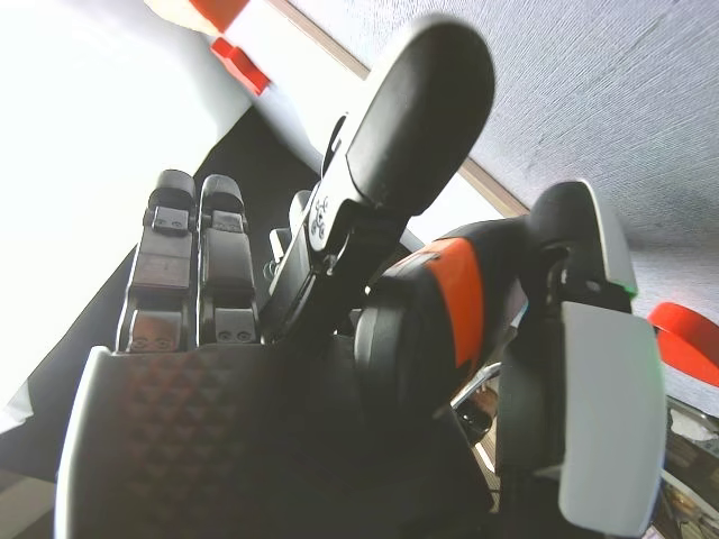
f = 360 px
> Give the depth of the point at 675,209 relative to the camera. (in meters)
Somewhere near 0.119 meters.
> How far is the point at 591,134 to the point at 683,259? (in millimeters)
Estimated: 71 millimeters.
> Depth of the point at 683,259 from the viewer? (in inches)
I'd say 5.5 inches.
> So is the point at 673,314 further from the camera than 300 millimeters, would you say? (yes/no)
no
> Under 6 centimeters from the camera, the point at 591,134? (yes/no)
no
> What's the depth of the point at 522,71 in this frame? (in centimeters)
Somewhere near 11.5 centimeters.
